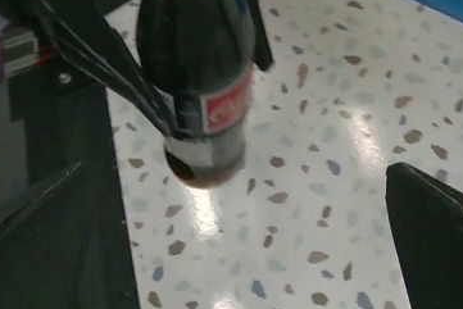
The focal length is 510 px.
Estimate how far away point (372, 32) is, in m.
0.585
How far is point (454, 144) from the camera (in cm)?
51.8
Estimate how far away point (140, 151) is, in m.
0.587
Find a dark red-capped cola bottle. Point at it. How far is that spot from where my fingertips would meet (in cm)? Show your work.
Where the fingertips would meet: at (239, 174), depth ≈ 14.9 cm
Dark red-capped cola bottle: at (196, 28), depth ≈ 22.1 cm
Forward = object depth - fingertip depth = 22.1 - 14.9 = 7.2 cm
Right of the fingertips ≈ -2.0 cm
Down from the fingertips ≈ -5.5 cm
Distance = √(forward² + right² + down²) = √(7.2² + (-2.0)² + (-5.5)²) = 9.3 cm
